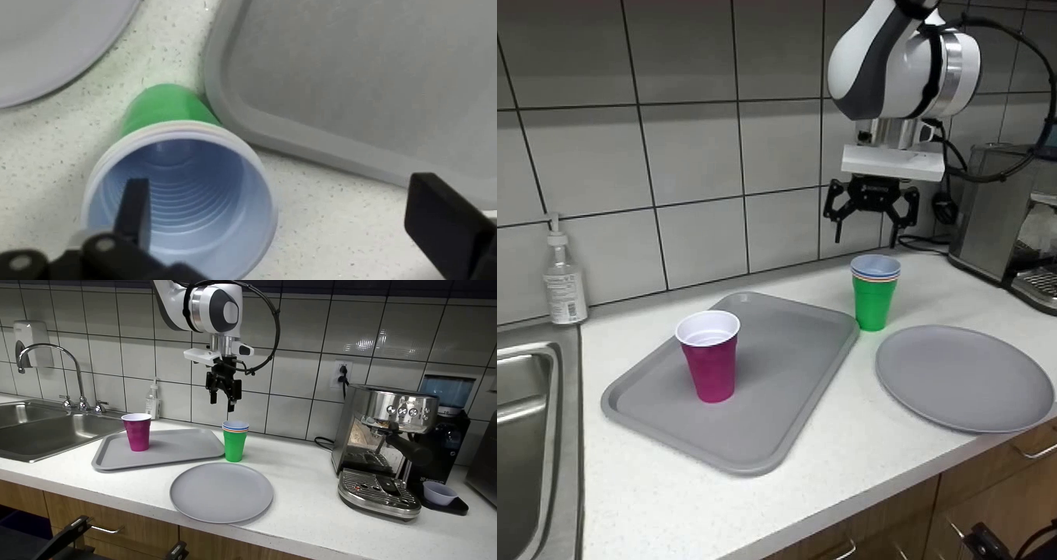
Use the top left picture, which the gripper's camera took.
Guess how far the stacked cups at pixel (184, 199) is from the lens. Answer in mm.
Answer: About 292 millimetres
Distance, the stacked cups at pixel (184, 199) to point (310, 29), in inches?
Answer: About 5.8 inches
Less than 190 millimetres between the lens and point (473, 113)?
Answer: No
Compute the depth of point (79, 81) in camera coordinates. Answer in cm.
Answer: About 32.0 centimetres
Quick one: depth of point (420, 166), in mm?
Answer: About 401 millimetres
